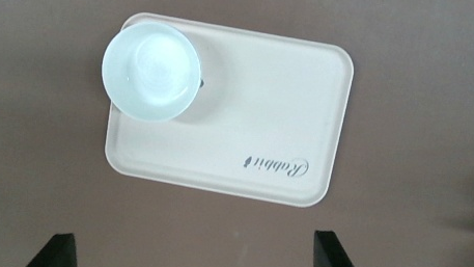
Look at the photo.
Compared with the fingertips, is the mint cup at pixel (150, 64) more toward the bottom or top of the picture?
Top
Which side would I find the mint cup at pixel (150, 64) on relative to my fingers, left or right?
Left
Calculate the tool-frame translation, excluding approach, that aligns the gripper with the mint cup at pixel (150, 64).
Left: 3.2in, then up: 2.4in
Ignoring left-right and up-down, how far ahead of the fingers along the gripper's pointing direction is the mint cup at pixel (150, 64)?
About 14.2in
